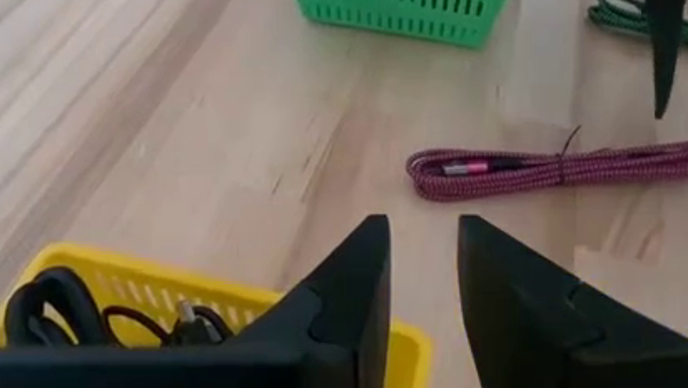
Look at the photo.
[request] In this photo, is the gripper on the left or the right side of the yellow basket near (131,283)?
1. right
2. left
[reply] 1
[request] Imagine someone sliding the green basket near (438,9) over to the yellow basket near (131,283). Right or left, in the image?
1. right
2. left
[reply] 2
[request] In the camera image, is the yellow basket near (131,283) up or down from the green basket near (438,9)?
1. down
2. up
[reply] 1
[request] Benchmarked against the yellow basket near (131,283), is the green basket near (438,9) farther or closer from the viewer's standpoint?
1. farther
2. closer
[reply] 1
